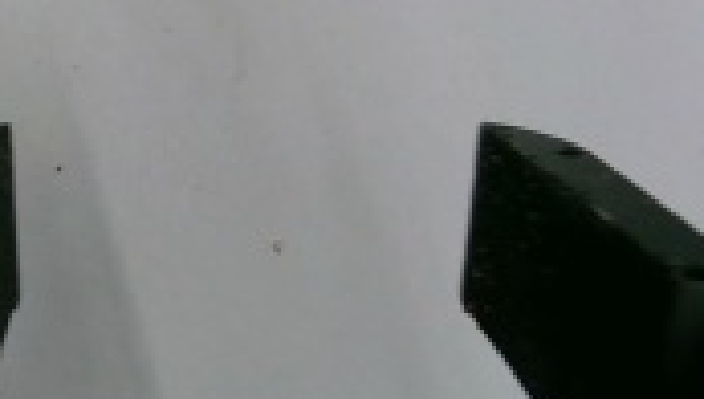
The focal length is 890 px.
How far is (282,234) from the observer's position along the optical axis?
169mm

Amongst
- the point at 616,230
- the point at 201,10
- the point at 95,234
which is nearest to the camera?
the point at 616,230

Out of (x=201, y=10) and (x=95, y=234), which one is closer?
(x=95, y=234)

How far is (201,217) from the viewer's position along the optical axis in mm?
156

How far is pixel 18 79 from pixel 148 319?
4.5cm

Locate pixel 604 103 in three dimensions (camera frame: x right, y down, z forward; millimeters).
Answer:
(67, -27, 260)

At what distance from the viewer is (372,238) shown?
0.18 meters

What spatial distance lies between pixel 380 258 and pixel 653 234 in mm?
107

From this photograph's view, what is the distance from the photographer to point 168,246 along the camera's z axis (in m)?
0.15

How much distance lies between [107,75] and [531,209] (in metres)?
0.08

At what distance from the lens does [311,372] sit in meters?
0.17

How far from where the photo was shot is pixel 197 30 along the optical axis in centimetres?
16.4

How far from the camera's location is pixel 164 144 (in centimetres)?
15.4

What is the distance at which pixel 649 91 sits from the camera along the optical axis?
27.9cm

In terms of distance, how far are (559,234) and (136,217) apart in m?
0.08

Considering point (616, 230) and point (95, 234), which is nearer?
point (616, 230)

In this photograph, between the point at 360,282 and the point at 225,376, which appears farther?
the point at 360,282

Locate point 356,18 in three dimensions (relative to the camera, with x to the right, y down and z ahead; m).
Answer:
(0.000, -0.040, 0.196)

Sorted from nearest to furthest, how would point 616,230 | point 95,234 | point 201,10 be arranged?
point 616,230, point 95,234, point 201,10

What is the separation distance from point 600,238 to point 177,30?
0.10 metres

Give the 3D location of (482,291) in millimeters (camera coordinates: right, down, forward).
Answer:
(14, 10, 107)

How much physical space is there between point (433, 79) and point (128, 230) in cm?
9.2

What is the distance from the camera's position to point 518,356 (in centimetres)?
9.9
